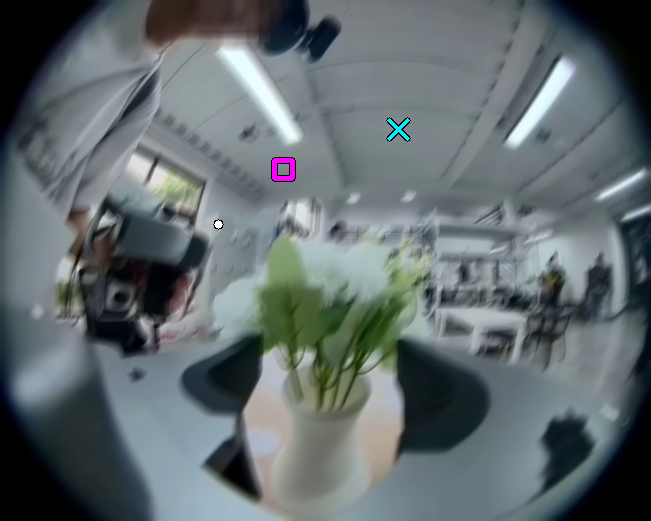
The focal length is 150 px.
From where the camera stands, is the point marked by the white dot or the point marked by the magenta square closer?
point marked by the white dot
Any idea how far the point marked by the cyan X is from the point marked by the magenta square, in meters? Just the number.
1.98
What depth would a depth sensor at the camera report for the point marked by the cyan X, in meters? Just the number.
1.50
